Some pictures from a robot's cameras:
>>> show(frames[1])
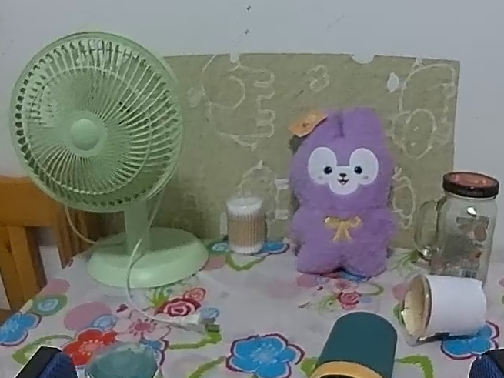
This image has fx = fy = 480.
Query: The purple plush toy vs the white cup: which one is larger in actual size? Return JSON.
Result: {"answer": "purple plush toy"}
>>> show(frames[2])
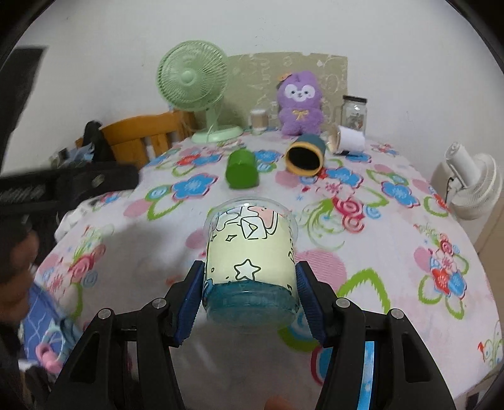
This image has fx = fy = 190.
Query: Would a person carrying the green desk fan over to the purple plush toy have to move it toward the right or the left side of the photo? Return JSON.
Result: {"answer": "right"}
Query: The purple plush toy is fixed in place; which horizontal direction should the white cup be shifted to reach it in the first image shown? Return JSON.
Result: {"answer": "left"}
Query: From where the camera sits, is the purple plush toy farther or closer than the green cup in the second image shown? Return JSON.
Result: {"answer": "farther"}
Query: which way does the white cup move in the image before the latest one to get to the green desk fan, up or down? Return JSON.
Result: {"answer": "up"}
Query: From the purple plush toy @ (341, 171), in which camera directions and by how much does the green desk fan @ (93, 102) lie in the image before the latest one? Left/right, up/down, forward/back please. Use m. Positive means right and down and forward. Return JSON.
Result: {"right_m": -0.285, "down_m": -0.068, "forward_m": -0.121}
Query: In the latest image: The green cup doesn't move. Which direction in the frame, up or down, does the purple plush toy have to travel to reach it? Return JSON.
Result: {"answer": "down"}
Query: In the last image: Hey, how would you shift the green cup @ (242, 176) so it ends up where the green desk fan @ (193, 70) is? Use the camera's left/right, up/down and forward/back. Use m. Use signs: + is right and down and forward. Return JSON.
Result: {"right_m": -0.135, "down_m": -0.314, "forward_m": 0.092}
